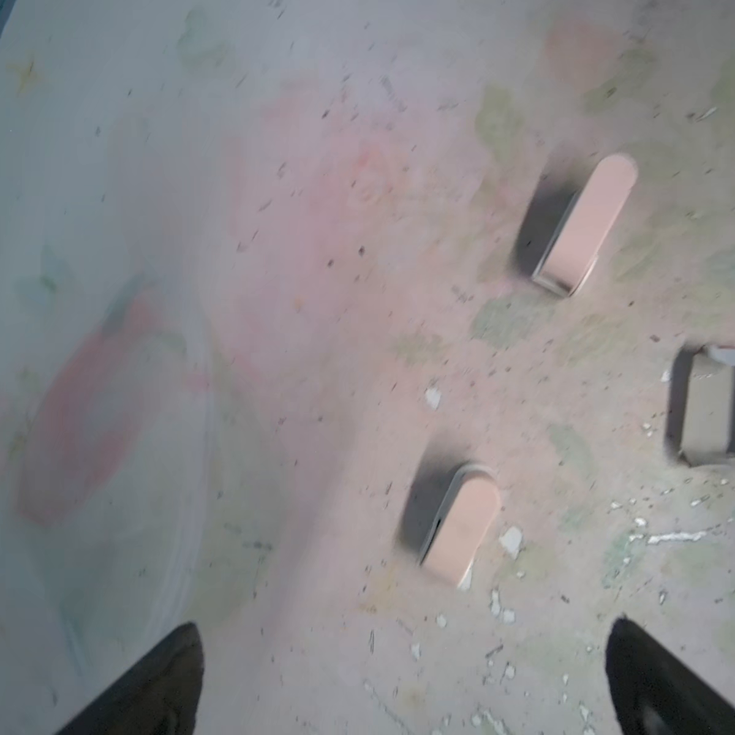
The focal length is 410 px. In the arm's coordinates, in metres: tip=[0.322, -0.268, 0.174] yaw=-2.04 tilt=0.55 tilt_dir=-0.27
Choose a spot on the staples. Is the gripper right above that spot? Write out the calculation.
Staples: pixel (732, 356)
Where the gripper would land: (429, 507)
Gap right in the image ≈ 0.178 m
Gap up in the image ≈ 0.086 m
Image right, in the arm's axes = (cos(yaw), sin(yaw)) = (cos(-2.04), sin(-2.04)) = (-0.452, -0.892)
Image up, in the arm's axes = (-sin(yaw), cos(yaw)) = (0.892, -0.452)
Move = gap right × image right + gap up × image up = 0.178 × (-0.452, -0.892) + 0.086 × (0.892, -0.452) = (-0.004, -0.198) m
Target = tip + move = (0.322, -0.268) + (-0.004, -0.198) = (0.318, -0.466) m
Distance to move = √((-0.004)² + (-0.198)²) = 0.198 m
Lined up (within 0.02 m)? 0.198 ≥ 0.02, so no
